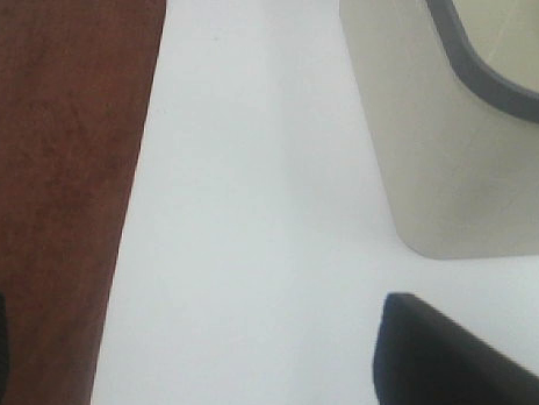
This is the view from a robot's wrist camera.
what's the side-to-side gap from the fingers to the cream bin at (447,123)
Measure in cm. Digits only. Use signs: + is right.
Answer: +15.7
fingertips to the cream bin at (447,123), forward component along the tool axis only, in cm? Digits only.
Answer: 23.4
